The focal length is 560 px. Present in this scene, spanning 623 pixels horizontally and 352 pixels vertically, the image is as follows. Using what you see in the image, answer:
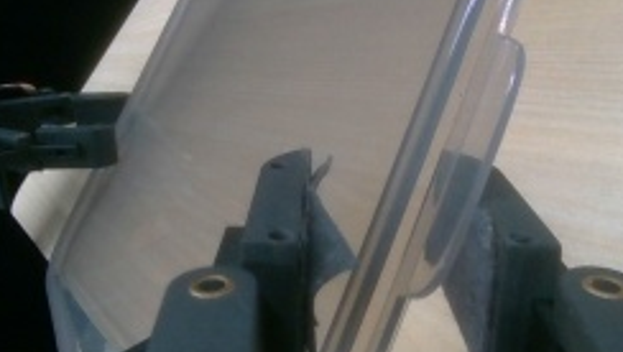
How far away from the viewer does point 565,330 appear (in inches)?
2.60

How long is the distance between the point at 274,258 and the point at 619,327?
0.042 meters

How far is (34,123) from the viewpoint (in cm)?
34.4

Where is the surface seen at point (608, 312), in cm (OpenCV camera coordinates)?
(3.5, 1.6, 6.4)

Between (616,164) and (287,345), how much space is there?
0.099 meters

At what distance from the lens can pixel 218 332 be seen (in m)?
0.063

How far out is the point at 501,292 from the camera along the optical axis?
75 millimetres

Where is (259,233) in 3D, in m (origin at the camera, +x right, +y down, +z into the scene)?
(-0.007, 0.008, 0.078)

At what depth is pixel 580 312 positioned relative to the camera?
0.211 ft

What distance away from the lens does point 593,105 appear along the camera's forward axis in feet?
0.472

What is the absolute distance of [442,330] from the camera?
0.480 feet

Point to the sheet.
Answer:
(294, 108)

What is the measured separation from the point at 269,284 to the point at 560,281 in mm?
38

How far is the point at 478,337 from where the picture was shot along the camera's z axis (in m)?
0.080

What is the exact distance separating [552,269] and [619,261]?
2.44 inches
